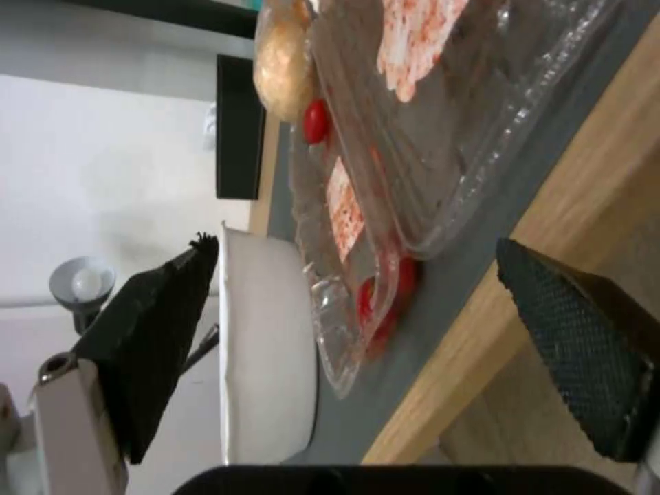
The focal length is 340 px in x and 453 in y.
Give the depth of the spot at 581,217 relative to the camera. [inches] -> 4.4in.
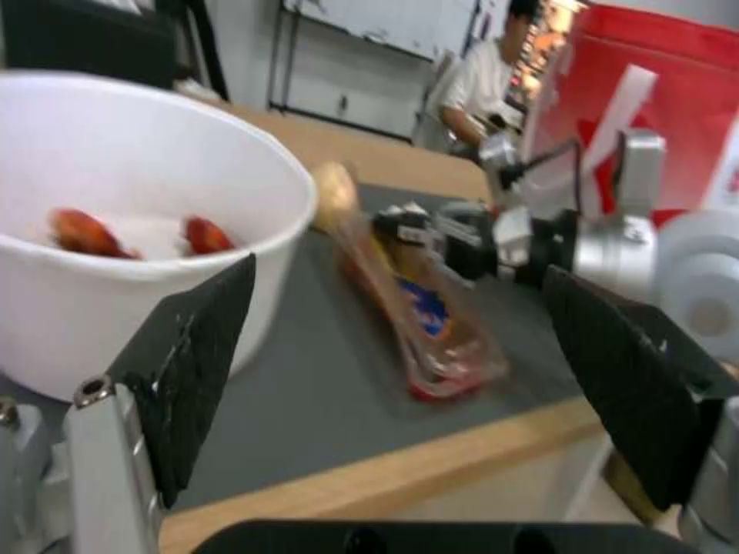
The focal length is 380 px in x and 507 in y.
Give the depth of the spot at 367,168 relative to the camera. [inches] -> 28.6in.
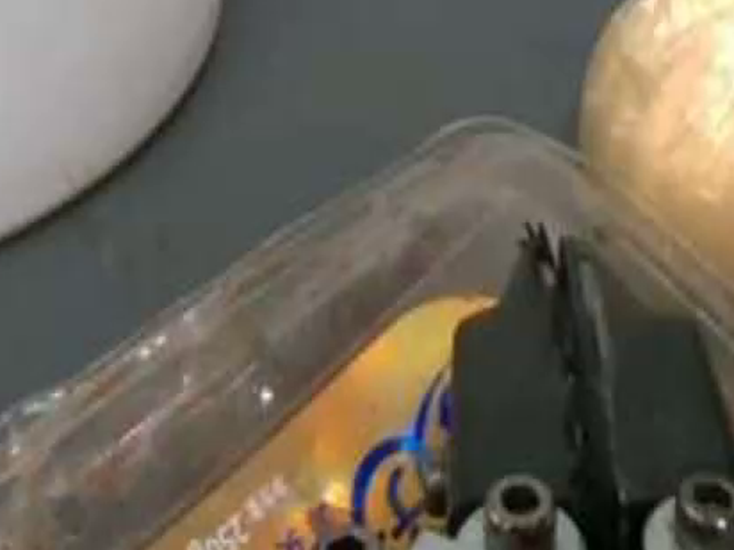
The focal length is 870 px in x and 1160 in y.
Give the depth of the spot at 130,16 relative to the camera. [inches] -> 8.7in.
